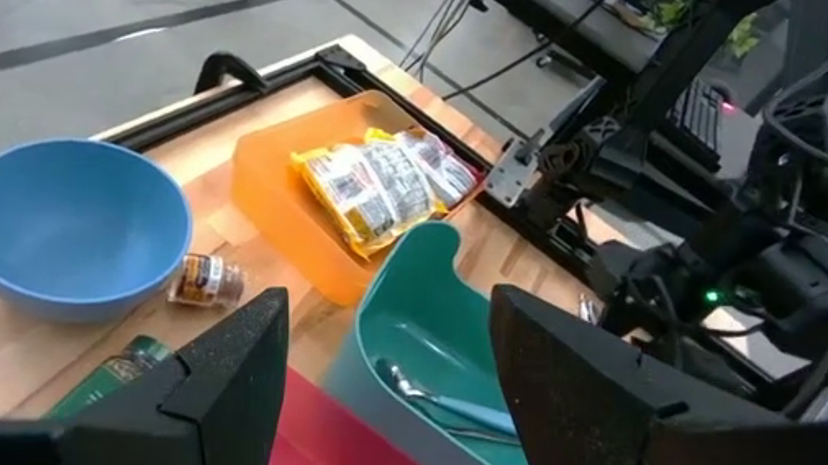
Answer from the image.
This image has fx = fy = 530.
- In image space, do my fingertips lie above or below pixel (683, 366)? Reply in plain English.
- The fingertips appear above pixel (683, 366) in the camera image.
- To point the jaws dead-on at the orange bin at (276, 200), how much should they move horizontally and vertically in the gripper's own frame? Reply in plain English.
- You'd move 7.4 cm left and 10.0 cm down.
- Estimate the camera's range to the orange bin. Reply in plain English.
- Depth: 49.2 cm.
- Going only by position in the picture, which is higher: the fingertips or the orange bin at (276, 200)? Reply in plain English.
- The orange bin at (276, 200) is higher in the picture.
